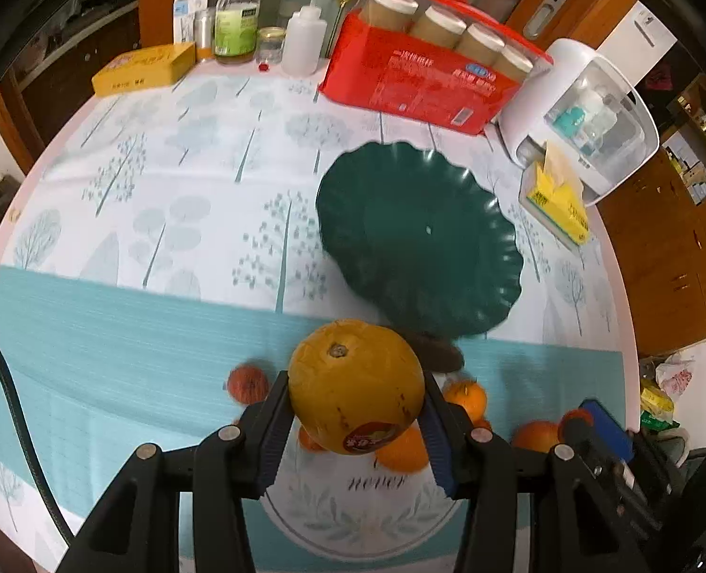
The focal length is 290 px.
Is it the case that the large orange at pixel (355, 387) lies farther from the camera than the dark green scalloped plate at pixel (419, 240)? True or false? false
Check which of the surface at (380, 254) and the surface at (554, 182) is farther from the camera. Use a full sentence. Of the surface at (380, 254) and the surface at (554, 182), the one sitting further away is the surface at (554, 182).
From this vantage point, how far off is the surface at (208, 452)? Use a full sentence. The photo places the surface at (208, 452) at a depth of 6.2 cm.
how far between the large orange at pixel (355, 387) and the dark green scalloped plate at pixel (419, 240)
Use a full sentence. The distance from the large orange at pixel (355, 387) to the dark green scalloped plate at pixel (419, 240) is 23.1 cm.
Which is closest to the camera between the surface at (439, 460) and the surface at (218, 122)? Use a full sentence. When the surface at (439, 460) and the surface at (218, 122) are compared by distance to the camera, the closer is the surface at (439, 460).
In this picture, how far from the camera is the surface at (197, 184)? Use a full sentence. From where the picture was taken, the surface at (197, 184) is about 25.9 cm away.
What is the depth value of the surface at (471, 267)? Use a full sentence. The surface at (471, 267) appears at a camera distance of 30.2 cm.
